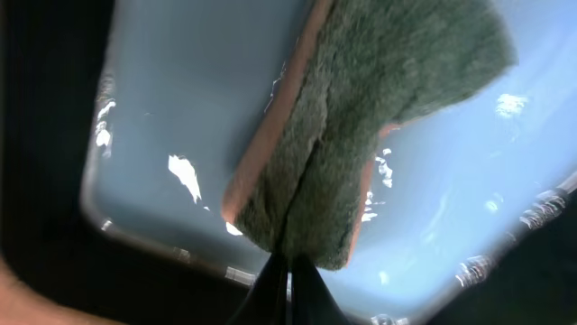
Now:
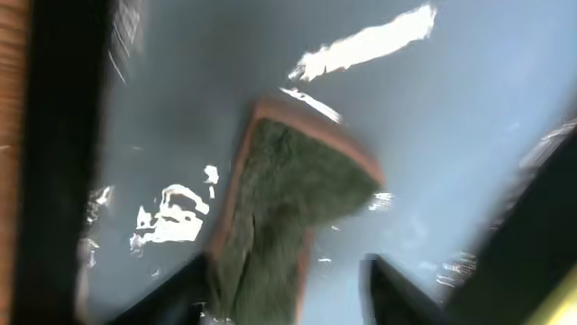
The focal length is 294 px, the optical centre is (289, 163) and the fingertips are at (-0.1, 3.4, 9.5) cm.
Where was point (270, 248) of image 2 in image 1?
[347, 138]
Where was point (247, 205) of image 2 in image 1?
[321, 77]
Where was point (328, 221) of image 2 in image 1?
[424, 114]
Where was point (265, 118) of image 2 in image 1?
out of view
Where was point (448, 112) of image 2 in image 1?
out of view
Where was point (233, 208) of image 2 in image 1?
[297, 86]
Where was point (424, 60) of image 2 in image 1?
out of view
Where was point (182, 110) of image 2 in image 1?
out of view
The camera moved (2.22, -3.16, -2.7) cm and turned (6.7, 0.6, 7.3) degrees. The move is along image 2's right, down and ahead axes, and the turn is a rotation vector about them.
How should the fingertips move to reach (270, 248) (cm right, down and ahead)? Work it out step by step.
Same point in image 1: (347, 138)
Lens distortion: small
Without the rotation = (347, 138) rotated by (-6.7, -0.6, -7.3) degrees = (342, 165)
Shift in y = 165 − 248 = -83 px
Pixels from centre = 165 − 163 = 2 px
Depth = (focal length × move down − pixels from centre × move ahead) ÷ shift = (294 × (-3.16) − 2 × (-2.7)) ÷ (-83) = (-929.04 − (-5.4)) ÷ (-83) = -923.64 ÷ (-83) = 11.1 cm
Right of the camera = (x − centre x) × depth ÷ focal length = (270 − 289) × 11.1 ÷ 294 = -0.7 cm
Down from the camera = (y − centre y) × depth ÷ focal length = (248 − 163) × 11.1 ÷ 294 = 3.2 cm
From the fingertips = (right, down, depth) − fingertips = (-0.7, 3.2, 11.1) − (-0.1, 3.4, 9.5) = (-0.6, -0.2, 1.6) cm
If I closed now, would that point be between the fingertips? maybe
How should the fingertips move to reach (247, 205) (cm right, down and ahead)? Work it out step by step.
Same point in image 1: (321, 77)
Lens distortion: small
Without the rotation = (321, 77) rotated by (-6.7, -0.6, -7.3) degrees = (308, 110)
Shift in y = 110 − 205 = -95 px
Pixels from centre = 110 − 163 = -53 px
Depth = (focal length × move down − pixels from centre × move ahead) ÷ shift = (294 × (-3.16) − (-53) × (-2.7)) ÷ (-95) = (-929.04 − 143.1) ÷ (-95) = -1072.14 ÷ (-95) = 11.3 cm
Right of the camera = (x − centre x) × depth ÷ focal length = (247 − 289) × 11.3 ÷ 294 = -1.6 cm
Down from the camera = (y − centre y) × depth ÷ focal length = (205 − 163) × 11.3 ÷ 294 = 1.6 cm
From the fingertips = (right, down, depth) − fingertips = (-1.6, 1.6, 11.3) − (-0.1, 3.4, 9.5) = (-1.5, -1.8, 1.8) cm
If I closed now, would that point be between the fingertips? no
